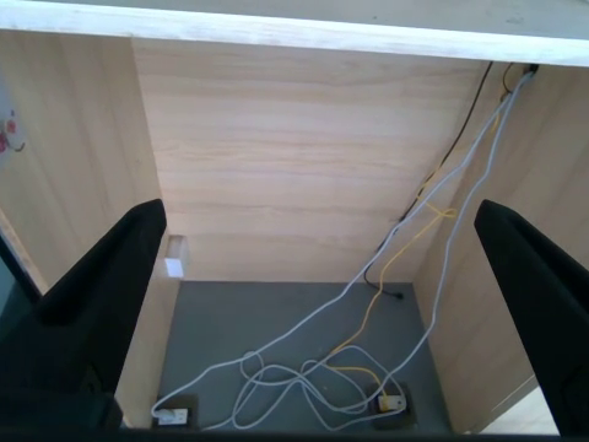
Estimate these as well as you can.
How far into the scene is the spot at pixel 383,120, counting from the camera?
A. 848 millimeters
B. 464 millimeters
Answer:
A
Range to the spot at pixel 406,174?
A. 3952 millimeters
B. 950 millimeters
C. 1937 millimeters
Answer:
B
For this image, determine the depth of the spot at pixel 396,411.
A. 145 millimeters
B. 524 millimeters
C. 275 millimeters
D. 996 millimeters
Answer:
D
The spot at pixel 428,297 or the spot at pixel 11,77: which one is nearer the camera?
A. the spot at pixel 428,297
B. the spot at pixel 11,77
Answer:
B
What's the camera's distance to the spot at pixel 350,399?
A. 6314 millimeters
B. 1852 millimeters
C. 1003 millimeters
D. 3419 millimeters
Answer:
C
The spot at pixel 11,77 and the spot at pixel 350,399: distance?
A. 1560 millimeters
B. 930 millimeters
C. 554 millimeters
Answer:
B
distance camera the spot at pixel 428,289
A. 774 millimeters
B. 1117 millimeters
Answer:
B
